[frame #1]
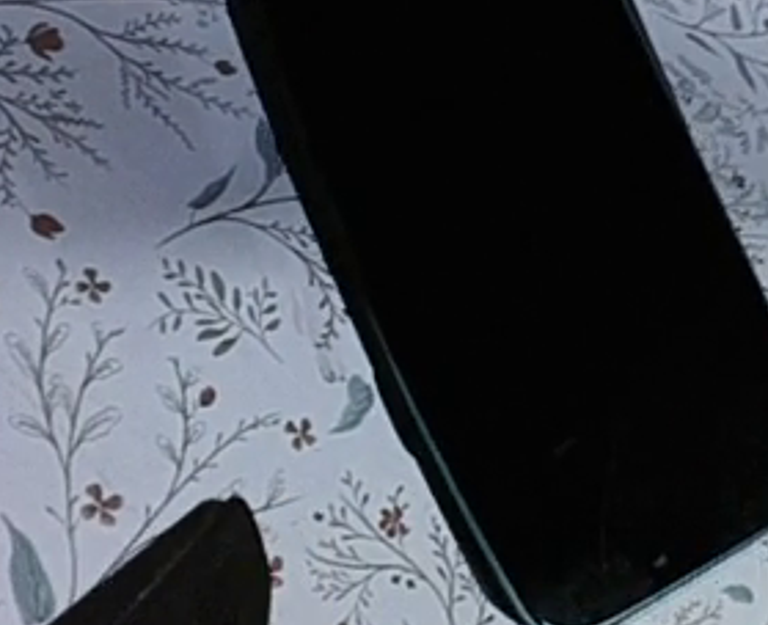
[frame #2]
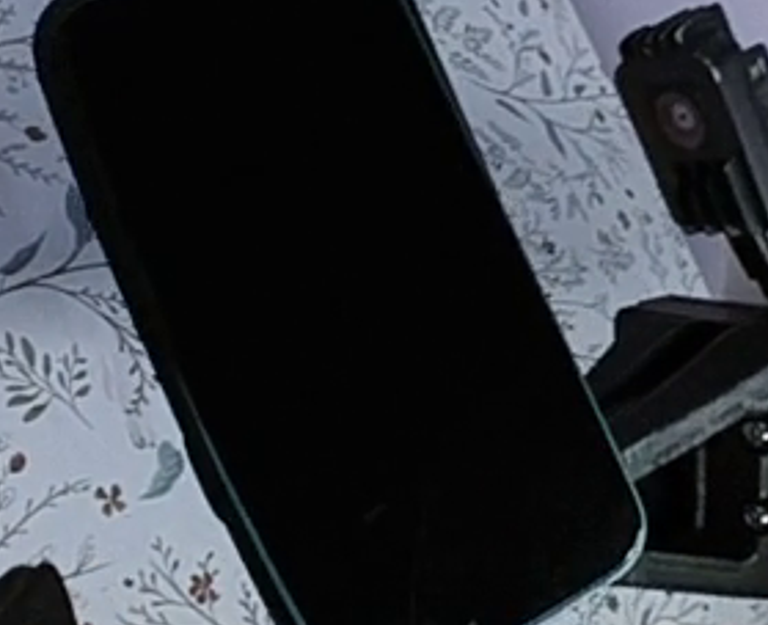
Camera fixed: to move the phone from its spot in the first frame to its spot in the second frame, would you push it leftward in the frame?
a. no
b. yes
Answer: b.
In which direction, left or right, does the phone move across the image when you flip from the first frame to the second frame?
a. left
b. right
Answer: a.
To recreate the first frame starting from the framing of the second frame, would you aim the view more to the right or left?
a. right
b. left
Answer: b.
